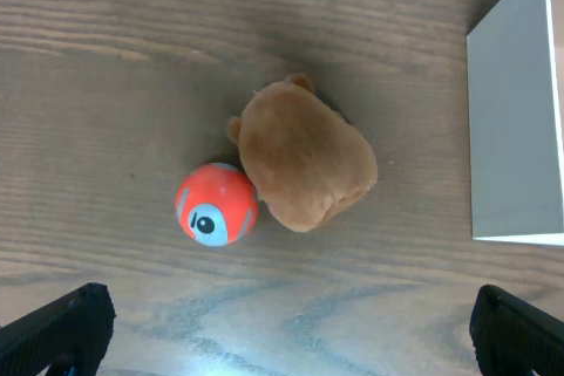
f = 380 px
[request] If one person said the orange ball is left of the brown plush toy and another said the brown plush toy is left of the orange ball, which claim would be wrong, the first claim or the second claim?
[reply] the second claim
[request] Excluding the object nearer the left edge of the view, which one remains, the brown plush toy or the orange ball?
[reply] the brown plush toy
